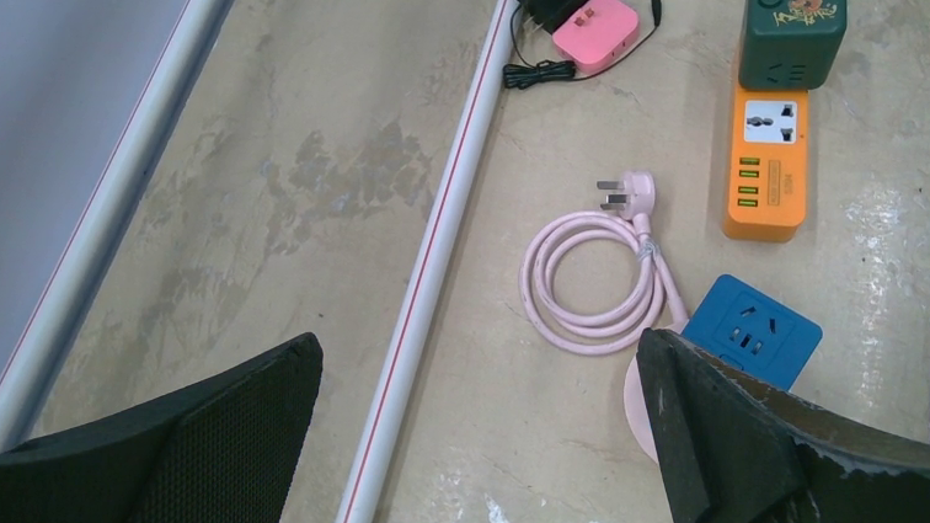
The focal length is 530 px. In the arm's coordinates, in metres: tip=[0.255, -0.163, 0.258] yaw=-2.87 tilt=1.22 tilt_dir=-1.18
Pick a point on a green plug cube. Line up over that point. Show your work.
Green plug cube: at (796, 11)
Where the gripper would land: (604, 407)
Offset right in the image: about 0.144 m
Offset up in the image: about 0.226 m
Image right, in the arm's axes = (cos(yaw), sin(yaw)) = (cos(-2.87), sin(-2.87)) = (-0.963, -0.268)
Image up, in the arm's axes = (-sin(yaw), cos(yaw)) = (0.268, -0.963)
Move = offset right * image right + offset up * image up = 0.144 * (-0.963, -0.268) + 0.226 * (0.268, -0.963) = (-0.078, -0.256) m
Goal = tip + move = (0.255, -0.163) + (-0.078, -0.256) = (0.177, -0.419) m
Distance to move = sqrt((-0.078)^2 + (-0.256)^2) = 0.268 m
Already lined up (within 0.02 m)? 0.268 >= 0.02, so no
